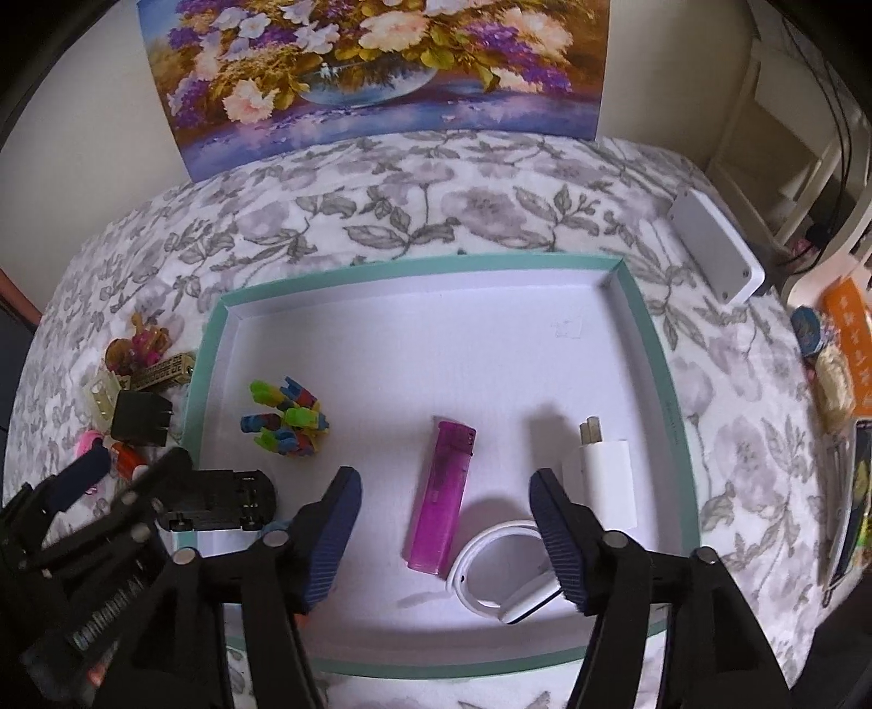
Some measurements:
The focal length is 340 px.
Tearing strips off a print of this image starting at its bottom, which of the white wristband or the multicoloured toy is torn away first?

the white wristband

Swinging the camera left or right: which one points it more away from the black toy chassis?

right

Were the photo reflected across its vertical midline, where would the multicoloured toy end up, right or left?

right

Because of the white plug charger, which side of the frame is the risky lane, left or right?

right

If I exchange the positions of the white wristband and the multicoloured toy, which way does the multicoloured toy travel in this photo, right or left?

right

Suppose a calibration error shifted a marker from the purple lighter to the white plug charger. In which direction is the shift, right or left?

right

